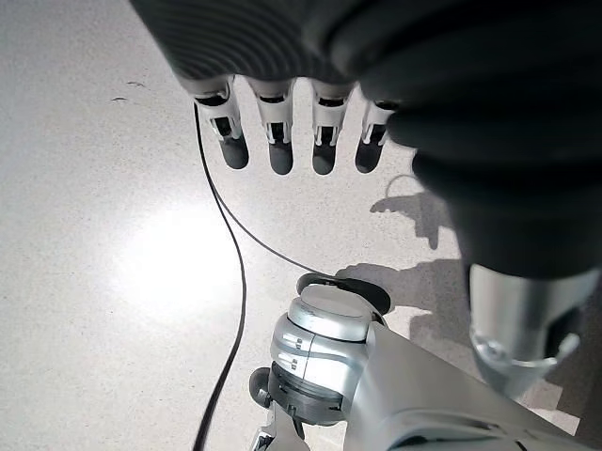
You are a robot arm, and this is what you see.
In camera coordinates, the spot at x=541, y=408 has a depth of 0.66 m.
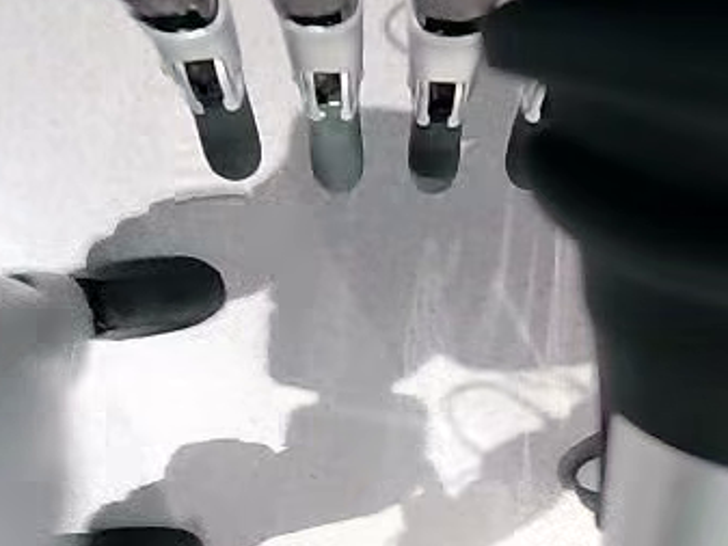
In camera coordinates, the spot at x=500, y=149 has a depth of 0.79 m.
